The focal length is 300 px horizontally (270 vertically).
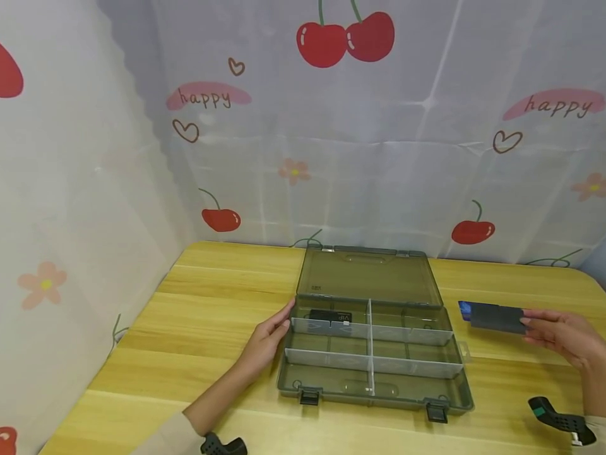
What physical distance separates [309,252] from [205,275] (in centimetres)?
25.5

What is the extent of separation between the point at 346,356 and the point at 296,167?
16.34 inches

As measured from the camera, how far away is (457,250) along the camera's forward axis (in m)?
0.73

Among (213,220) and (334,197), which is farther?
(213,220)

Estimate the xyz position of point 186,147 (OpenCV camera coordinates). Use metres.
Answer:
(-0.241, -0.184, 0.635)

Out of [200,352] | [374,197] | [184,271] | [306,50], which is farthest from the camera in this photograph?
[184,271]

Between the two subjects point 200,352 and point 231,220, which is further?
point 231,220

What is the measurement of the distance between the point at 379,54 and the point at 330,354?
0.55 m

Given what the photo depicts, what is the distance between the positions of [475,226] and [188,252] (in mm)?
707

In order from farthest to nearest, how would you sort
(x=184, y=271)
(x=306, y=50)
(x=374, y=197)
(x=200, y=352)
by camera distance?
(x=184, y=271) → (x=374, y=197) → (x=200, y=352) → (x=306, y=50)

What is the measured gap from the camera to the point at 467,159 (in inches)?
22.18

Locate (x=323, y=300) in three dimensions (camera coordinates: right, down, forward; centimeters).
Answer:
(4.2, 17.1, 62.9)

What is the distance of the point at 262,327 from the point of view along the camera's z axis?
1.757 ft

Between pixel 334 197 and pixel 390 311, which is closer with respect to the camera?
pixel 390 311

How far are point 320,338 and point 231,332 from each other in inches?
6.99

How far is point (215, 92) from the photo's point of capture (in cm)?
54.7

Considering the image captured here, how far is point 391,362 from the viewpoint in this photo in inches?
19.98

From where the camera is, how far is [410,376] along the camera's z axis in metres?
0.51

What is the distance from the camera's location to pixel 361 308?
0.61 m

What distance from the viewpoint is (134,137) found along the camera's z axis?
21.86 inches

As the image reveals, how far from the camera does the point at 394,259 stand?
2.422 feet

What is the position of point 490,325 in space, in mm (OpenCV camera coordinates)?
(367, 213, 573)

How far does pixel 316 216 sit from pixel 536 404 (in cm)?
53.0
